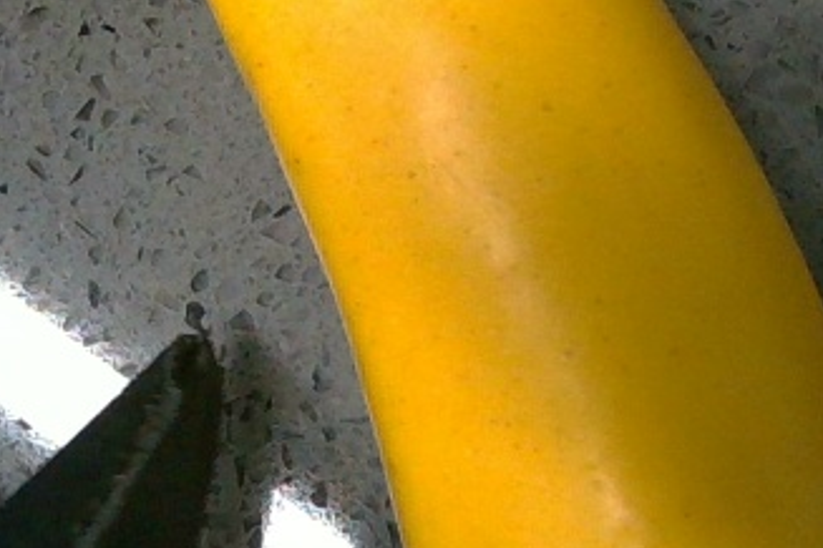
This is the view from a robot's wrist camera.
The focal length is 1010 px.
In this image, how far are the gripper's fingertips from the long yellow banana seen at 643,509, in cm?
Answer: approximately 3.3 centimetres
